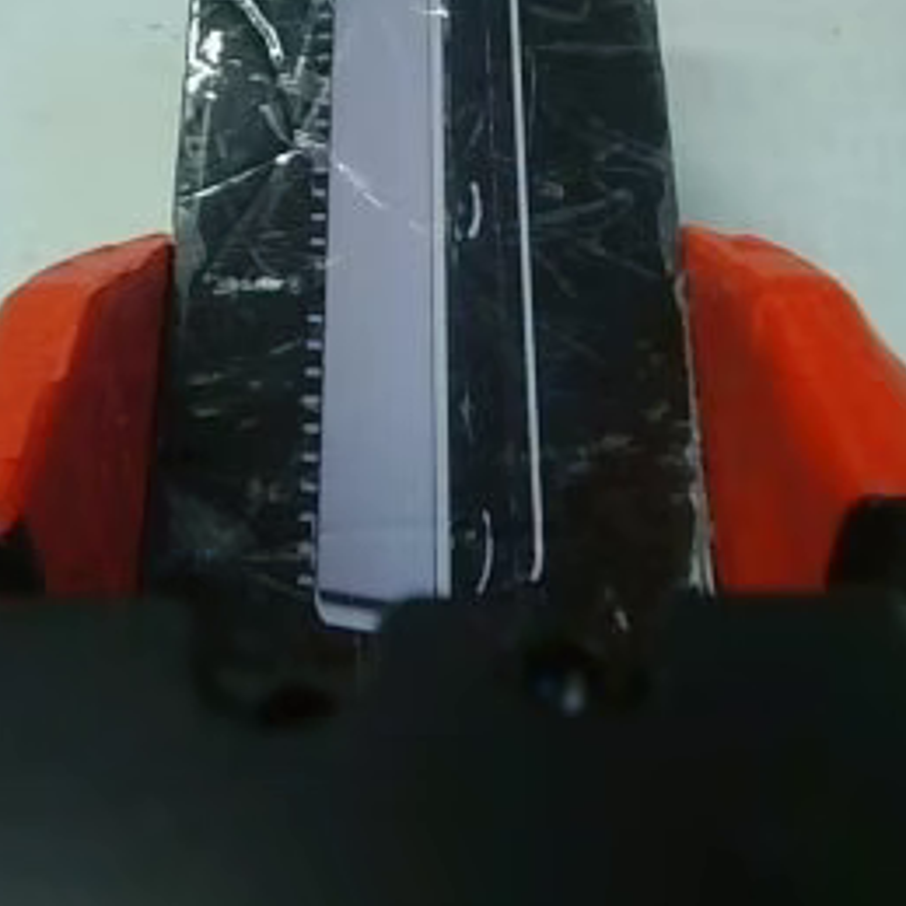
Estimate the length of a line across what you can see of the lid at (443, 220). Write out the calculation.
Physical span ≈ 5.8 cm
Opposite edges: (176, 220), (676, 220)
Apparent span = 676 − 176 = 500 px
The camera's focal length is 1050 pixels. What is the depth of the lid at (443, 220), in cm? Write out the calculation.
Distance = focal length × physical span / apparent span = 1050 × 5.8 / 500 = 12.2 cm
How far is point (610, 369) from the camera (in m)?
0.11
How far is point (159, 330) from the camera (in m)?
0.12
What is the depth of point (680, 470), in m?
0.11
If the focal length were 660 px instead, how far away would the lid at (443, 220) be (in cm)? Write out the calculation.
Distance = focal length × physical span / apparent span = 660 × 5.8 / 500 = 7.7 cm
